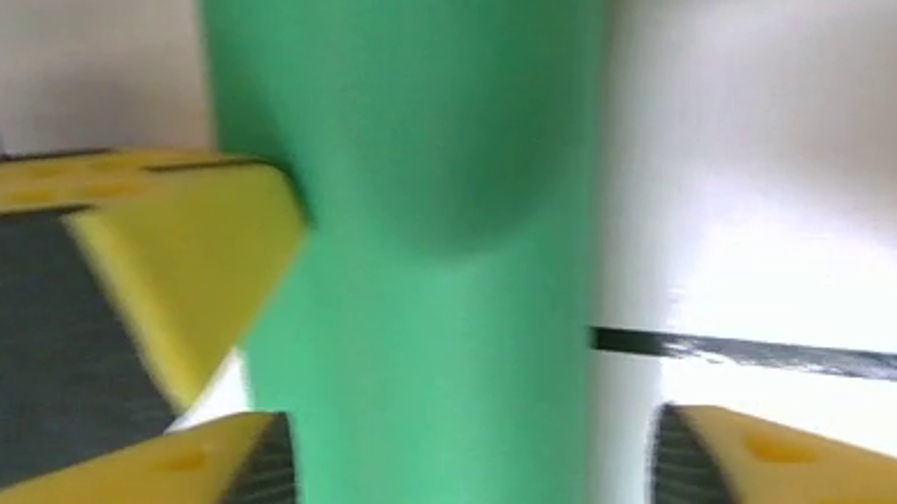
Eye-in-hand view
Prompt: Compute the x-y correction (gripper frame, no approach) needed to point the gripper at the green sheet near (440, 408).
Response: Left 5 mm; down 22 mm

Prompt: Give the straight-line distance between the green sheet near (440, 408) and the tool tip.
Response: Roughly 37 mm

